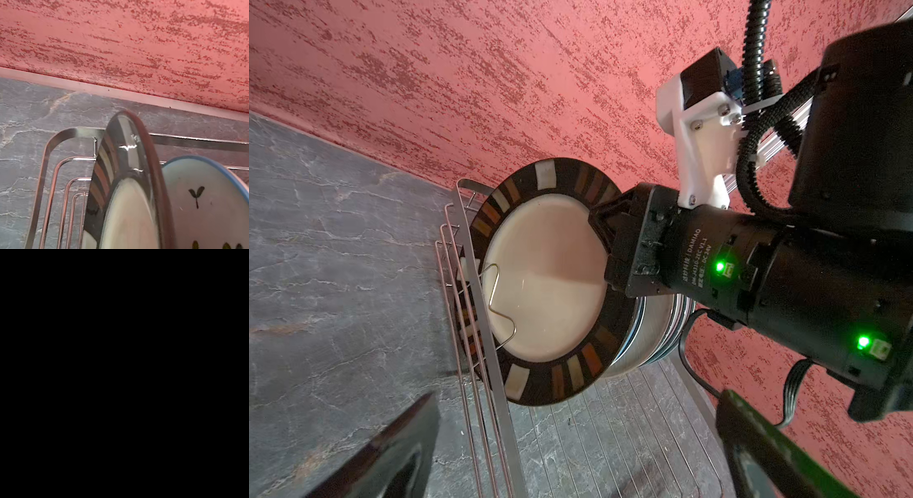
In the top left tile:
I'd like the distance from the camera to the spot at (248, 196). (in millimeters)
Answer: Somewhere near 120 millimeters.
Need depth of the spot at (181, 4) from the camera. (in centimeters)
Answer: Approximately 30.6 centimeters.
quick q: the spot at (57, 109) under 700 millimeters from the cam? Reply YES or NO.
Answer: YES
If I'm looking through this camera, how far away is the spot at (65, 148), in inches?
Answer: I'd estimate 13.9 inches.
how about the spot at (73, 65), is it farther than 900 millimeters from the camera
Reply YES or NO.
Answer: NO
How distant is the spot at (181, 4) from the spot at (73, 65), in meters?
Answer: roughly 0.172 meters
